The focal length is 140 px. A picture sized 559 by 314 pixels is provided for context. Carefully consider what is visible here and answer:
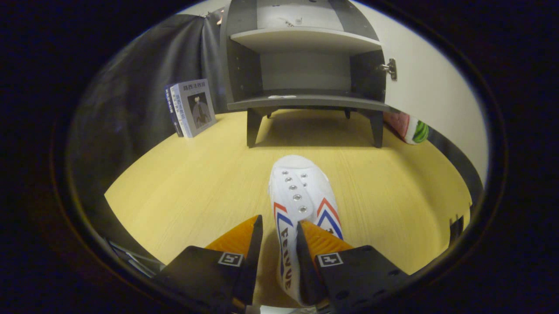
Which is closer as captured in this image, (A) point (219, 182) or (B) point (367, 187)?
(B) point (367, 187)

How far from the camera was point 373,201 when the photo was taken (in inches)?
7.42

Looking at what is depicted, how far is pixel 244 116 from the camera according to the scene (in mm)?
581

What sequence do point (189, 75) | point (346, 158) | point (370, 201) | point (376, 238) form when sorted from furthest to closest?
point (189, 75), point (346, 158), point (370, 201), point (376, 238)

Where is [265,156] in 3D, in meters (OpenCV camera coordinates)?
(-0.039, -0.016, 0.312)

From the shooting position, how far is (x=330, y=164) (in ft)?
0.898

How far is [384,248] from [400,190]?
0.435ft

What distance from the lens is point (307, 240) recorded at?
0.096 meters

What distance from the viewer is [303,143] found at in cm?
35.0

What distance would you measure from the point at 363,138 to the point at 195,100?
0.611 meters

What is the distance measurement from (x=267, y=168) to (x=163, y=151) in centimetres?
43.9

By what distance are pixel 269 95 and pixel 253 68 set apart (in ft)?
0.554

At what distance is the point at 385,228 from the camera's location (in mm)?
145

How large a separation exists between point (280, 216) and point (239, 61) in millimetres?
377

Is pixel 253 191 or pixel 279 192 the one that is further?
pixel 253 191

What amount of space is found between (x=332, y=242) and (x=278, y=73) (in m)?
0.562

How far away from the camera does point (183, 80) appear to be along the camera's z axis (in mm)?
551

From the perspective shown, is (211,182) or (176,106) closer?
(211,182)

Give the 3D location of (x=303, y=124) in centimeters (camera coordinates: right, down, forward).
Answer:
(6.5, -14.0, 44.5)

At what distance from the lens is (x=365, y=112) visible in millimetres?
304

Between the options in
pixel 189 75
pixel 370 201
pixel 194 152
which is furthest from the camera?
pixel 189 75

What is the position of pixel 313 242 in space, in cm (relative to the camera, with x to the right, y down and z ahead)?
(2.4, 7.1, 9.2)

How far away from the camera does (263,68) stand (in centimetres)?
41.2
